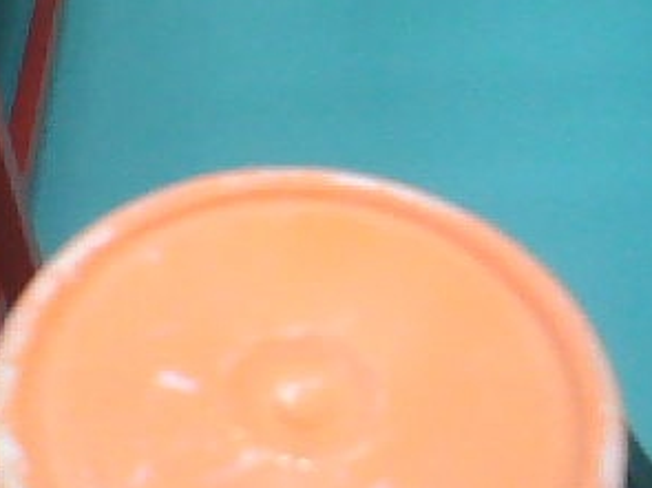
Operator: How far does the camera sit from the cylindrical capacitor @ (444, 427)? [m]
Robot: Cylindrical capacitor not found.
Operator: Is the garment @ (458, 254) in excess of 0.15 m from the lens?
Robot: Garment not found.
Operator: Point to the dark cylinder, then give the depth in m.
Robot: No dark cylinder in this image.
Operator: Given point (544, 32) and the large orange cylinder @ (303, 418), return the one closer to the camera.
Robot: large orange cylinder @ (303, 418)
Operator: distance from point (51, 166) to point (135, 164)? [m]
Robot: 0.14
